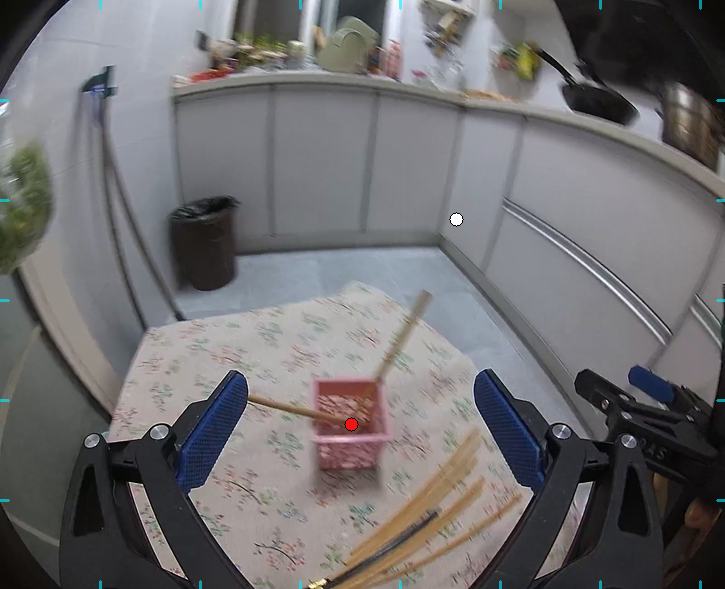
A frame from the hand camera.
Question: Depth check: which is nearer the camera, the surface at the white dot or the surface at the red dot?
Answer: The surface at the red dot

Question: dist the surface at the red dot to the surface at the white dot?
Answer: 113.7 centimetres

